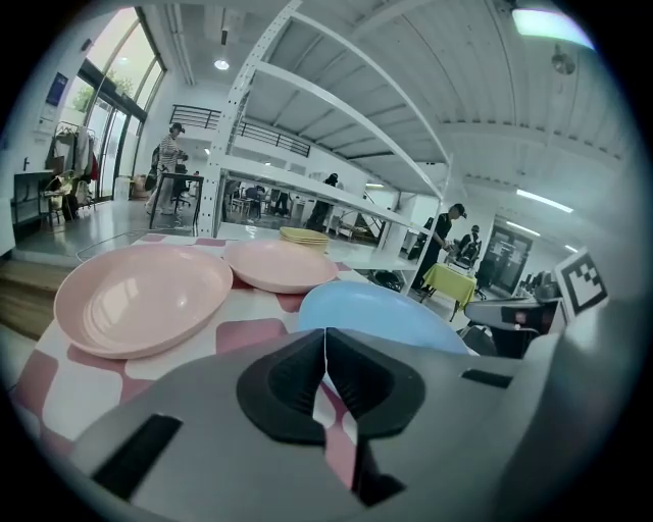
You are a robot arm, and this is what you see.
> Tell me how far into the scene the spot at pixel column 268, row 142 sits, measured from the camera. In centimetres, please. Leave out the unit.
490.8
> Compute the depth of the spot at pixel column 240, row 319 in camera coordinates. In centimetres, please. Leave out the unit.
17.2
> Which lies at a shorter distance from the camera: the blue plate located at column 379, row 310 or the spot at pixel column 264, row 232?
blue plate located at column 379, row 310
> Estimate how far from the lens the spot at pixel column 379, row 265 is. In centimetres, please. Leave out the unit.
119.3
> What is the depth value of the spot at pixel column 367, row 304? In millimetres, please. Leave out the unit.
261
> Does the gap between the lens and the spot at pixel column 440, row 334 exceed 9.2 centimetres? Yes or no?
yes
